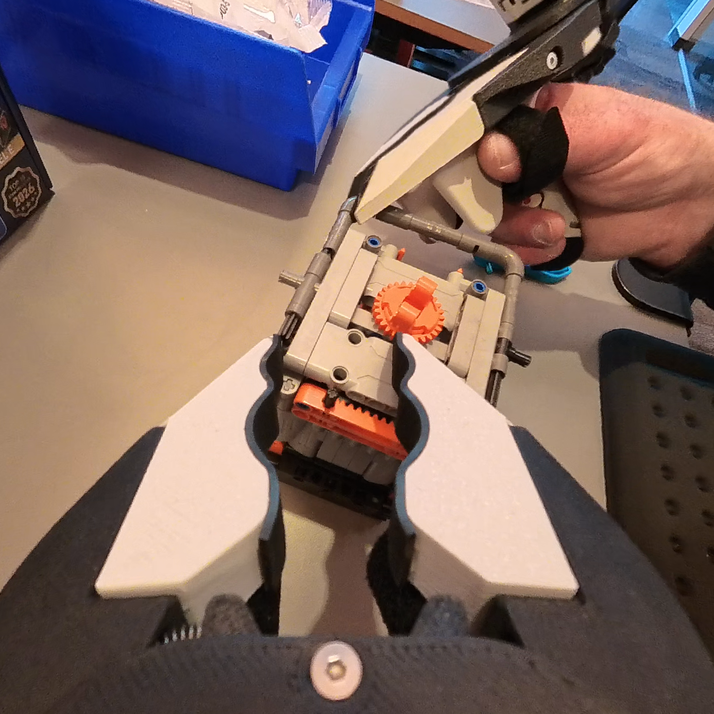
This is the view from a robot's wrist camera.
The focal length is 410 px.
Q: how much farther is point [691, 515] compared to point [367, 426]
I need it in millimetres. Return JSON.
A: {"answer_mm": 104}
Q: Find the difference in distance from the camera, point [379, 13] versus point [68, 34]. I need it in millimetres. Return JSON.
A: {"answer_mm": 1034}
Q: Depth reading at point [182, 384], in millimetres? Return JSON.
A: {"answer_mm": 237}
Q: In three-dimensional space, how far apart are point [467, 69] and point [68, 34], in millimetres? Return JSON.
A: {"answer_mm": 236}
Q: Report the point-to-point distance between point [367, 426] and point [691, 515]. I need it in millimetres. Return JSON.
A: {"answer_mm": 230}
Q: How far does point [182, 384] sit from point [379, 13], in millimetres? Return JSON.
A: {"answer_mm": 1471}
